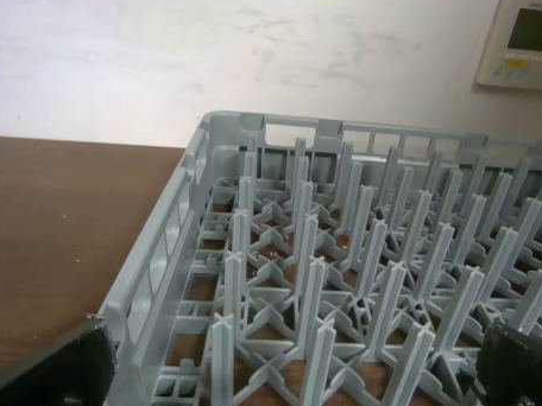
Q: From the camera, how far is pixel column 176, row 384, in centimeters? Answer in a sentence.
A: From the viewpoint of this photo, pixel column 176, row 384 is 25.9 cm away.
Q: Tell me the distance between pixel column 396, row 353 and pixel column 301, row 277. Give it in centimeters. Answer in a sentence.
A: The real-world distance between pixel column 396, row 353 and pixel column 301, row 277 is approximately 9.2 cm.
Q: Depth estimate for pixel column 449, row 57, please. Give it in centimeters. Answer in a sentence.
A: In this image, the depth of pixel column 449, row 57 is roughly 55.4 cm.
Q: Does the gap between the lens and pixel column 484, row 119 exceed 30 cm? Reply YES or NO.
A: YES
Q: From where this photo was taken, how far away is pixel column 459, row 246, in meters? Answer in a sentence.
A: Pixel column 459, row 246 is at a depth of 0.373 m.
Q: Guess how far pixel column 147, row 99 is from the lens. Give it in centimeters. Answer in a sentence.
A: Relative to the camera, pixel column 147, row 99 sits at a depth of 58.5 cm.
